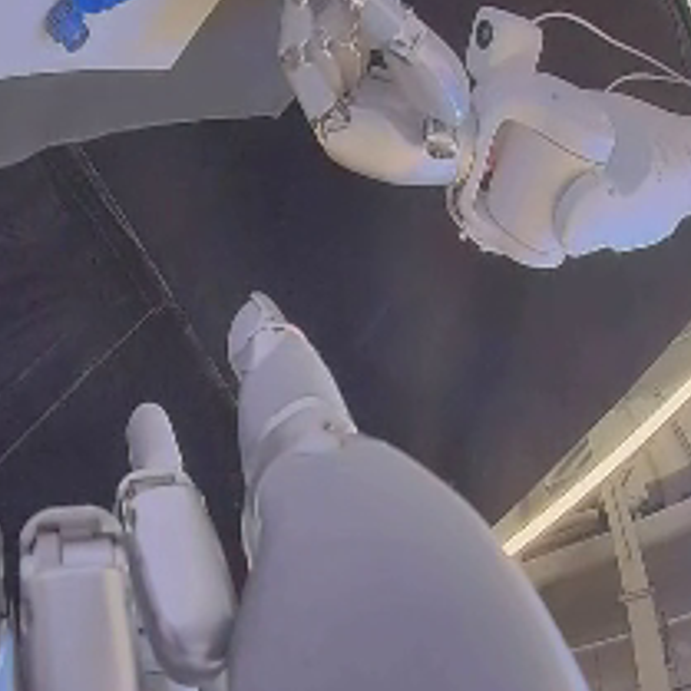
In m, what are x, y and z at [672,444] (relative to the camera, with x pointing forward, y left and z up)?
(2.804, -2.403, -0.427)

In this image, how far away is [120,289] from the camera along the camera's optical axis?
0.863 meters

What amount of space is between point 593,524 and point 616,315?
189.1cm

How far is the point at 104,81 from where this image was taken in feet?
1.040

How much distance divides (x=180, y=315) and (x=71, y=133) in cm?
64.0

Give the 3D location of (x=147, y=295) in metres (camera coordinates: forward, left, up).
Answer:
(0.910, 0.419, 0.099)

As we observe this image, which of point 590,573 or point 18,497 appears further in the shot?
point 590,573

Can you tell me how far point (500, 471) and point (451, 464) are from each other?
180 mm

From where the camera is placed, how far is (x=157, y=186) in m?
0.920

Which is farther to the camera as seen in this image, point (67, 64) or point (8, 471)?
point (8, 471)

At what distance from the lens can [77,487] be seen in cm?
67.7

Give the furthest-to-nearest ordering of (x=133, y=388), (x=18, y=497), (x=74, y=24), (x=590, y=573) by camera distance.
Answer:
(x=590, y=573)
(x=133, y=388)
(x=18, y=497)
(x=74, y=24)

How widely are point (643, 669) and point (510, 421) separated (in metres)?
1.604

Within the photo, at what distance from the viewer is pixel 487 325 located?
3.903 ft

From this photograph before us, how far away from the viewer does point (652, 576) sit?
2386 mm

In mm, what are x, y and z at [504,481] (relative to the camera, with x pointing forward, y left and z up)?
(1347, -506, -321)

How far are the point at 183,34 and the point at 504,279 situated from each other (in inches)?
38.37

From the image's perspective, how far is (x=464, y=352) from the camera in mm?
1200

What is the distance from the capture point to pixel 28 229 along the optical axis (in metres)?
0.714

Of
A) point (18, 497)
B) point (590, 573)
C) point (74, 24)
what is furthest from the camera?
point (590, 573)

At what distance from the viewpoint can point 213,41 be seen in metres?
0.408

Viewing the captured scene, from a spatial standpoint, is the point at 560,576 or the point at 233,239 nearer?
the point at 233,239

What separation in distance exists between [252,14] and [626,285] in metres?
1.248
